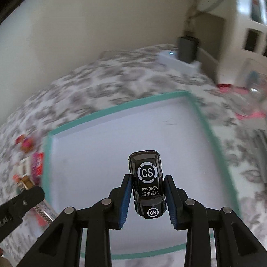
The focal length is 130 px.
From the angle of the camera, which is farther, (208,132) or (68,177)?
(68,177)

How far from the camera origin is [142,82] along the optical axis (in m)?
0.283

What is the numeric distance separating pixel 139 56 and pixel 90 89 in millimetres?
191

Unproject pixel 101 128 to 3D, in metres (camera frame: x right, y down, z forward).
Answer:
(-0.060, -0.010, 0.235)

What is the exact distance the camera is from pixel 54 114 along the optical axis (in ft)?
0.986

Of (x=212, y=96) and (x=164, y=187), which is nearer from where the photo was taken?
(x=164, y=187)

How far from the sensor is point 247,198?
120mm

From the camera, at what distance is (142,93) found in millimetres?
264

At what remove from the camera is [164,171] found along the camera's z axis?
0.175 m

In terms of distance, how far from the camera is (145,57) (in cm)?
34.9

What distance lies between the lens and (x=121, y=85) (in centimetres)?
29.2

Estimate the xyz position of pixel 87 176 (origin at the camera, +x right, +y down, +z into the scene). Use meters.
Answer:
(-0.078, 0.070, 0.194)

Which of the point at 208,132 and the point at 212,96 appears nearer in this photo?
the point at 208,132

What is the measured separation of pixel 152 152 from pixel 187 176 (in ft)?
0.290

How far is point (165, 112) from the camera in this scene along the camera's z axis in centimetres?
22.6

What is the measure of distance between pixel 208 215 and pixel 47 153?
0.886 ft

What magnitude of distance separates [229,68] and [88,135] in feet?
1.183

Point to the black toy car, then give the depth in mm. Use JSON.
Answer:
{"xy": [147, 182], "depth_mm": 104}
